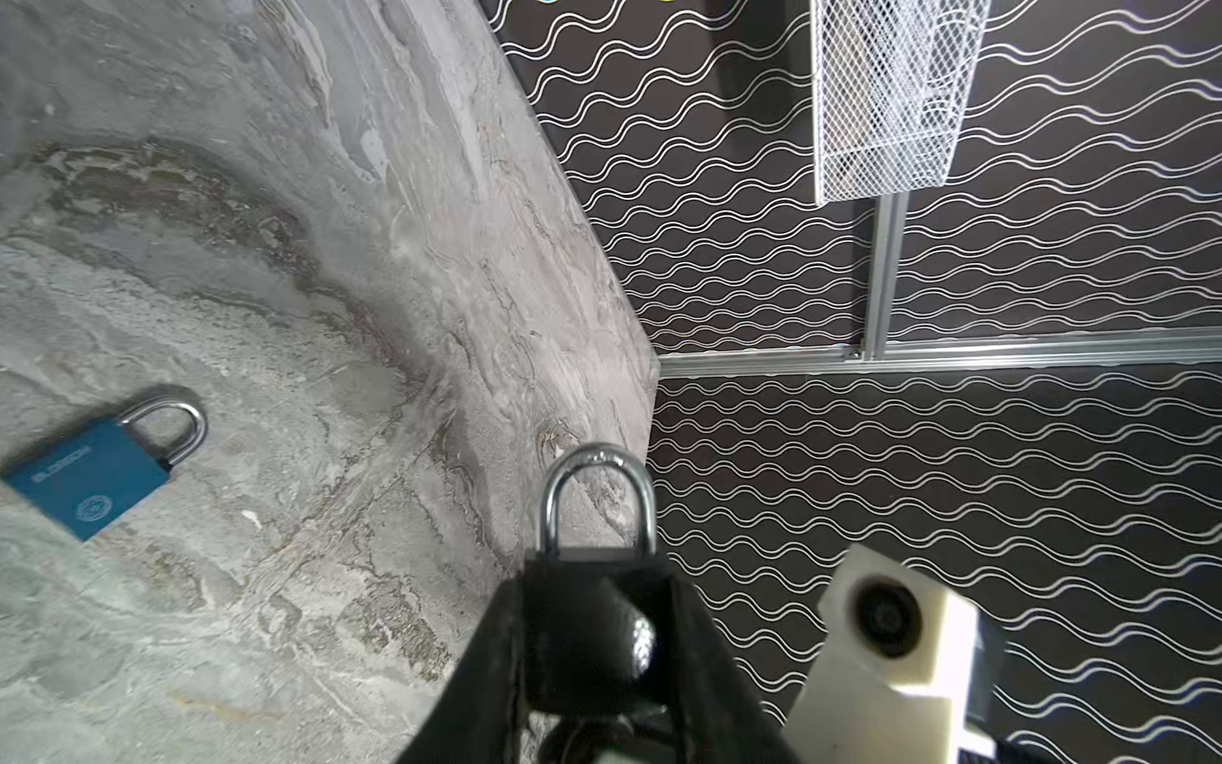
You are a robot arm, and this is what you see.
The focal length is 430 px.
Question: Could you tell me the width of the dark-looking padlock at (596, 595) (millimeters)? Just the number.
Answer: 29

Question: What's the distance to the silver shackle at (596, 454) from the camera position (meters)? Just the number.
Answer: 0.09

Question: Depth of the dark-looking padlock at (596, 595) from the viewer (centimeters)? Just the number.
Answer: 8

